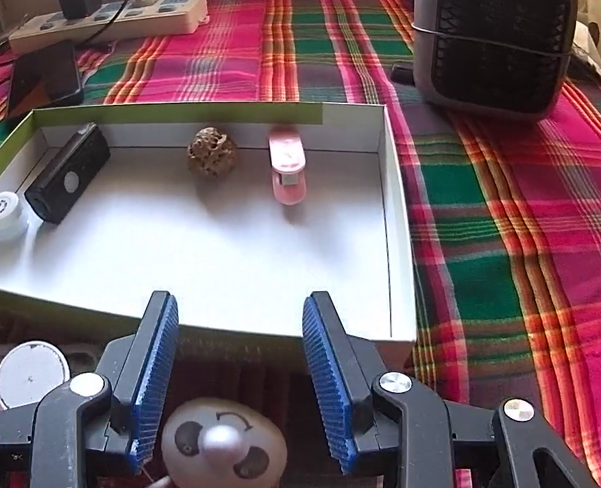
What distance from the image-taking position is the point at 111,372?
8.2cm

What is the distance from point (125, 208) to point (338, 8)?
36.1cm

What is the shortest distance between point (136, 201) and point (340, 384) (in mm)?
188

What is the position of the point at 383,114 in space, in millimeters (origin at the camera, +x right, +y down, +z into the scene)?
(50, -74, 234)

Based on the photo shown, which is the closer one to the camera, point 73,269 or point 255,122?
point 73,269

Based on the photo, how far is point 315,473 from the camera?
14.4 centimetres

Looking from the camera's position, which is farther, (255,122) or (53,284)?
(255,122)

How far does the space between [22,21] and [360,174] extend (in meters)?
0.628

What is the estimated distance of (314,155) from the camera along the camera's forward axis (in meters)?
0.255

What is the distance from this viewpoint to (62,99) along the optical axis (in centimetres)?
30.1

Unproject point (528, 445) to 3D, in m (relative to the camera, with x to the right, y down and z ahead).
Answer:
(0.045, 0.039, 0.065)

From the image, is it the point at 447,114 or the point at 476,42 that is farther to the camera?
the point at 447,114

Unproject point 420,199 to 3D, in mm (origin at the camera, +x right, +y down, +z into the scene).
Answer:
(69, -24, 235)

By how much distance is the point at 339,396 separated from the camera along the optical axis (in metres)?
0.082

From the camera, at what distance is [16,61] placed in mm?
363

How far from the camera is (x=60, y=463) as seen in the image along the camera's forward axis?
55mm

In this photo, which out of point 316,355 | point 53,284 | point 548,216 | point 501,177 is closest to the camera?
point 316,355

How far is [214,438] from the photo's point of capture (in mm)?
132

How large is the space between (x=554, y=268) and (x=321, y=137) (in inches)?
6.21

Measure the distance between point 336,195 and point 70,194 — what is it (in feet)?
0.517

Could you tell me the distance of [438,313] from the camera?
0.613 ft

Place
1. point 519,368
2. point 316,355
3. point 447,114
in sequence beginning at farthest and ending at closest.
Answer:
point 447,114
point 519,368
point 316,355

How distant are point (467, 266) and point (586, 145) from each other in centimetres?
18.1
